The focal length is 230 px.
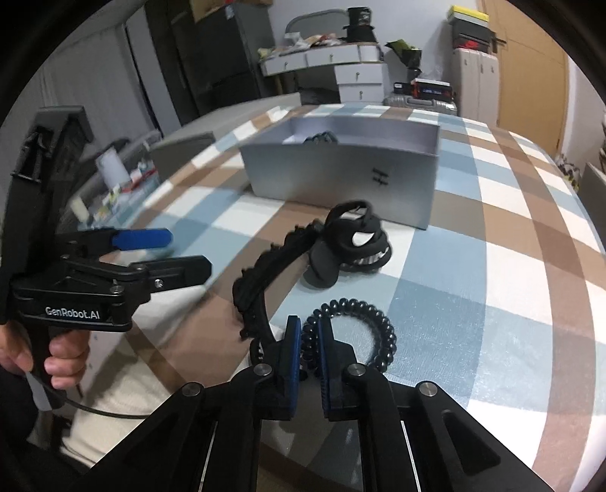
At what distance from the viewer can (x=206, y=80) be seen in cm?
162.9

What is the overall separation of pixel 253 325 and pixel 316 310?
39mm

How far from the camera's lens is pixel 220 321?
0.15 meters

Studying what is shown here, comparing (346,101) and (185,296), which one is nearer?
(185,296)

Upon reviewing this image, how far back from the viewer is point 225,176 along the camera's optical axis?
315mm

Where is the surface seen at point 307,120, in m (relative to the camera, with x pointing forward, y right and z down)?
(0.245, -0.003, -0.172)

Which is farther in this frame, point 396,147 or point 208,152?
point 208,152

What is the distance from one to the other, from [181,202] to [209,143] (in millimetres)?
229

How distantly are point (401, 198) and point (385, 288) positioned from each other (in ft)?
0.23

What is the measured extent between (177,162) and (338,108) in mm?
469

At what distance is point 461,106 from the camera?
40.15 inches

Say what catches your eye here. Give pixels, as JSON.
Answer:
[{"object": "coil hair tie", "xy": [353, 333]}]

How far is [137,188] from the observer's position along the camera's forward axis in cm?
71.0

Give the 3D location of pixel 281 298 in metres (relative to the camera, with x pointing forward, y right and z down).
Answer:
(0.153, -0.019, 0.023)

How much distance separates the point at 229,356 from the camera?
0.13m

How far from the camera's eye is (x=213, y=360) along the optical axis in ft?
0.42

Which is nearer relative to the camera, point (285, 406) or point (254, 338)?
point (285, 406)

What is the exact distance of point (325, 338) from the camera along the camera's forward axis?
100 millimetres
